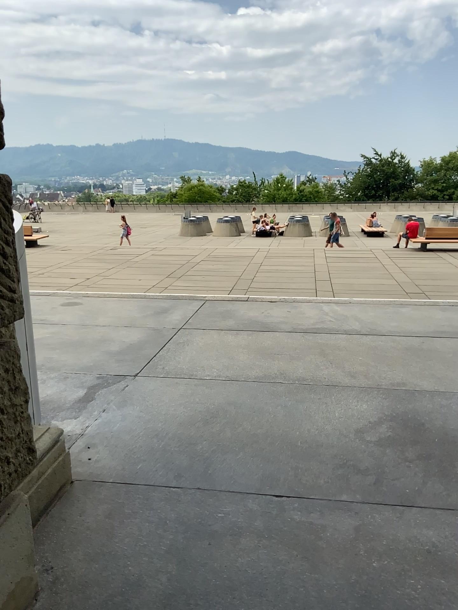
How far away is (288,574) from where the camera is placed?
1854 mm

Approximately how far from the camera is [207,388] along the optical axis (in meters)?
3.61

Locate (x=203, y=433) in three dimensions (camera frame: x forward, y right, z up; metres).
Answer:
(2.93, -0.16, -0.75)

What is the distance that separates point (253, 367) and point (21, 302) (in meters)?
2.62

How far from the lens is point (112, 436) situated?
9.48ft

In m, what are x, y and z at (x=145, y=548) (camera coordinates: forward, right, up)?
(2.00, -0.33, -0.96)

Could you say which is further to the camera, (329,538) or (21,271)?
(329,538)

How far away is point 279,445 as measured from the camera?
2777mm

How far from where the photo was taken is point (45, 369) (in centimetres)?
395

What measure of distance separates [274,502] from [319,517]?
21 centimetres

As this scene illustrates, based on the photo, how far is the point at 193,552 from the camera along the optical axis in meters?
1.97

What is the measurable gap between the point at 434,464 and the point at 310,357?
1721 mm

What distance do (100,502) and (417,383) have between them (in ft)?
7.81

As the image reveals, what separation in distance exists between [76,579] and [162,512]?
47 centimetres

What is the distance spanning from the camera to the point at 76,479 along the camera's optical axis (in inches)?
97.2

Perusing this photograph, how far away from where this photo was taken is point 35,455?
1.85 metres

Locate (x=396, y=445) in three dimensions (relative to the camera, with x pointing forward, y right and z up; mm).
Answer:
(2760, 901, -774)

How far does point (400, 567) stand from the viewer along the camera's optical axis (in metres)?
1.89

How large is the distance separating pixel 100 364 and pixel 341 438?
82.0 inches
